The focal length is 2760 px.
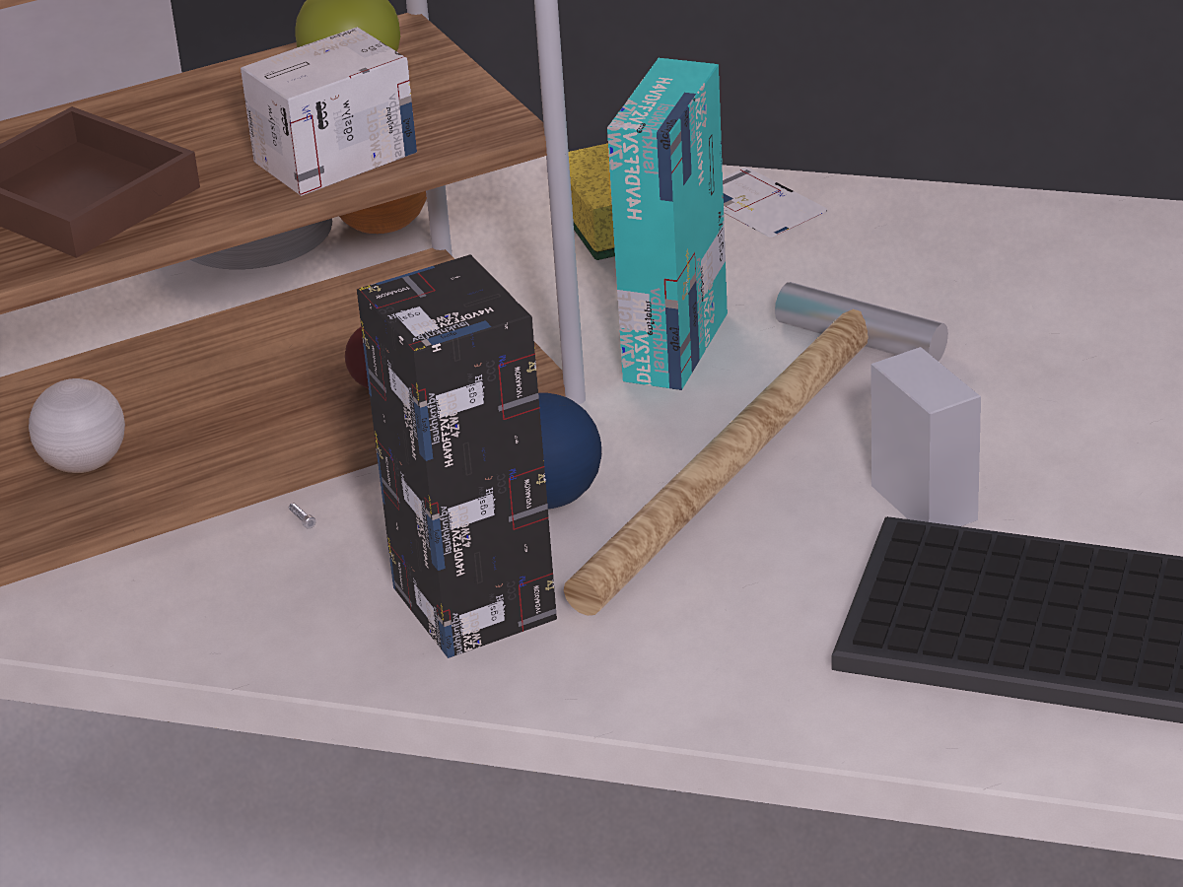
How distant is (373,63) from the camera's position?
1570mm

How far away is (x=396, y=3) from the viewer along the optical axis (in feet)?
7.273

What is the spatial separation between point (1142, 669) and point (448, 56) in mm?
584

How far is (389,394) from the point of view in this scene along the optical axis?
4.803 ft

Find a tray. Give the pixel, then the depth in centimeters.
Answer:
(88, 180), 159.9 centimeters

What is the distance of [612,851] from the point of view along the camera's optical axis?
2354mm

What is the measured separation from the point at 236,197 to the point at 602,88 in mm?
682

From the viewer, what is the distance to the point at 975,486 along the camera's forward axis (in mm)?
1579

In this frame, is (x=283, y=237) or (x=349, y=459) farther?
(x=283, y=237)

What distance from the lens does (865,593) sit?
4.988 feet

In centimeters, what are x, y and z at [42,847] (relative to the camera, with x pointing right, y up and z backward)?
(-47.7, -35.1, -240.0)

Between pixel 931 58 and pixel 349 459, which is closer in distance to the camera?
pixel 349 459

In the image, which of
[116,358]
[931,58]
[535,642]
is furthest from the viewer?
[931,58]

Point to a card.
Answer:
[765,203]

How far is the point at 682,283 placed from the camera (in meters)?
1.692

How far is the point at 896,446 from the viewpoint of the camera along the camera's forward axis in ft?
5.192

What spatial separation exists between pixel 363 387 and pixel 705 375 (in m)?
0.215

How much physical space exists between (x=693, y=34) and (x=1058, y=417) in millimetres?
608

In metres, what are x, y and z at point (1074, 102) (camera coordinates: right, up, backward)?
(0.368, 0.260, -2.108)
